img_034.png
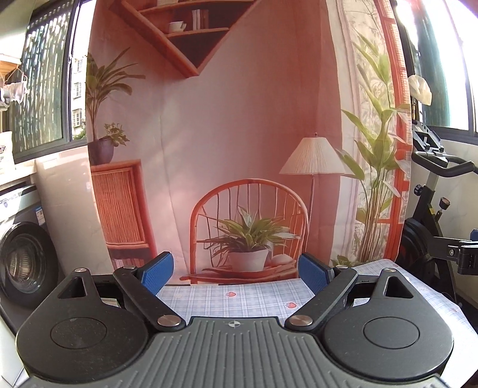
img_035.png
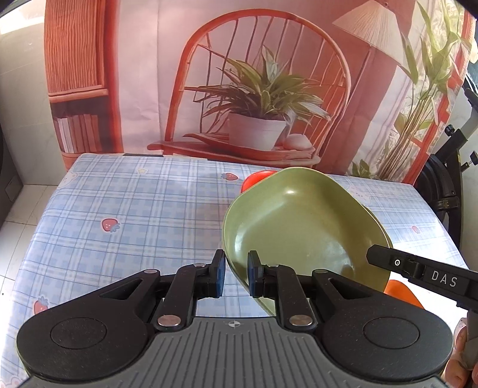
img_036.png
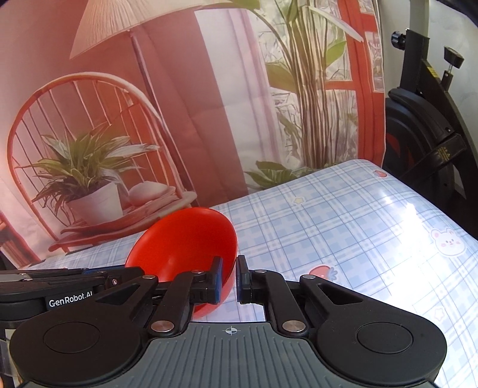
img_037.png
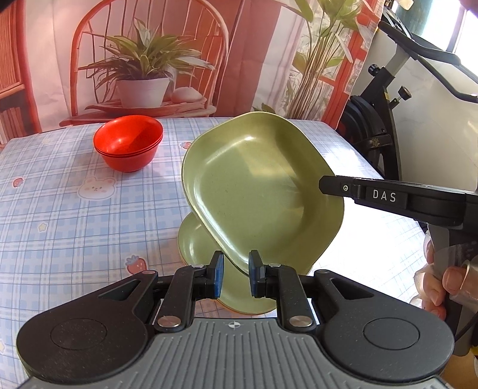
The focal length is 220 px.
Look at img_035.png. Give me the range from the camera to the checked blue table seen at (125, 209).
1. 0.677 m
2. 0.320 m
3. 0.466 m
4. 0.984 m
2
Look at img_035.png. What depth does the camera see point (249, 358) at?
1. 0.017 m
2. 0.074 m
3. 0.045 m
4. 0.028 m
3
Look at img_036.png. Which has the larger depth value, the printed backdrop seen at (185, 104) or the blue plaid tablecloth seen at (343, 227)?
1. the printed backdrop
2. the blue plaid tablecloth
1
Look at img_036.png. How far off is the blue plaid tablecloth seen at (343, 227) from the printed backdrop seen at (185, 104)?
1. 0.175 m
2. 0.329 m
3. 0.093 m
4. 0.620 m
2
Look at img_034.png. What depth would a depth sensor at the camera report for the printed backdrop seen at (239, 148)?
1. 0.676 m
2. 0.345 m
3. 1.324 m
1
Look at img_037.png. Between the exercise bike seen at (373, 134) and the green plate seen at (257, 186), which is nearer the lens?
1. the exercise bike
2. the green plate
2
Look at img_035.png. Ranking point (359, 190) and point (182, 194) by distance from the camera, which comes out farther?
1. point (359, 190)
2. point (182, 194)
1
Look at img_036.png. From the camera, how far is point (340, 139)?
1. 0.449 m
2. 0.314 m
1
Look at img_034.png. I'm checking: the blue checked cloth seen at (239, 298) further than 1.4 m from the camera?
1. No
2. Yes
1
